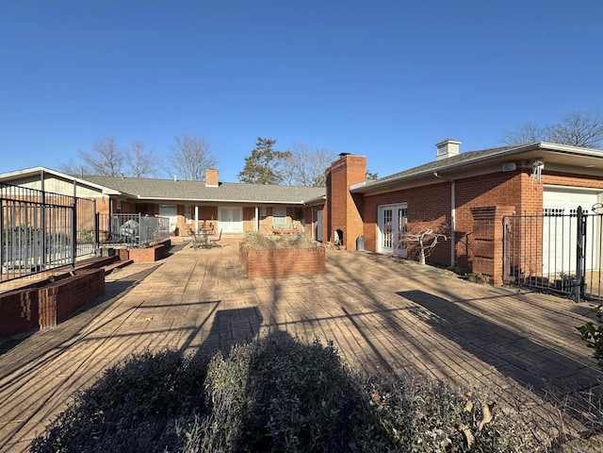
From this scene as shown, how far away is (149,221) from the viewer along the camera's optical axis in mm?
12109

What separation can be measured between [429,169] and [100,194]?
15.9 m

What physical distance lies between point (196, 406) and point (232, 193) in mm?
20833

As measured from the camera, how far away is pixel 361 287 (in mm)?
6484

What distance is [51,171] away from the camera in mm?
14102

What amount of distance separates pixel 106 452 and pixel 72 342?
301cm

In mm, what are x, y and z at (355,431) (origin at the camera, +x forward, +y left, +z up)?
(1570, -302, -1143)

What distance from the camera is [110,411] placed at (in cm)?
171

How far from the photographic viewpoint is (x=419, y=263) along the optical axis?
31.1ft

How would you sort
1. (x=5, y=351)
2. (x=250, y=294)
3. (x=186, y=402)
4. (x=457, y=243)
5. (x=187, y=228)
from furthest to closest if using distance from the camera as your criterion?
(x=187, y=228), (x=457, y=243), (x=250, y=294), (x=5, y=351), (x=186, y=402)

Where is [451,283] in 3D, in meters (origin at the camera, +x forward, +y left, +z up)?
(6.71, -3.58, -1.36)

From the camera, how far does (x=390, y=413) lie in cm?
163

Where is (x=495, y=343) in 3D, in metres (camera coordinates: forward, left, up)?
(3.49, -2.40, -1.46)

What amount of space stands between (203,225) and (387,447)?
2168 centimetres

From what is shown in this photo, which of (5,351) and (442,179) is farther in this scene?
(442,179)

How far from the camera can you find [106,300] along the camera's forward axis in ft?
17.7

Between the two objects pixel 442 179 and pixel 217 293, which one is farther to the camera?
pixel 442 179

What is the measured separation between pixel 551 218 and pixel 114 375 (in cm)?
1023

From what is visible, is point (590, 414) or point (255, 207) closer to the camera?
point (590, 414)

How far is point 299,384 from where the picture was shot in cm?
185

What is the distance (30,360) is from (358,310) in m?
4.31

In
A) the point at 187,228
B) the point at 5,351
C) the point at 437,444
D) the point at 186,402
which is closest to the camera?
the point at 437,444

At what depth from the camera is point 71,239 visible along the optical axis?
5703 millimetres
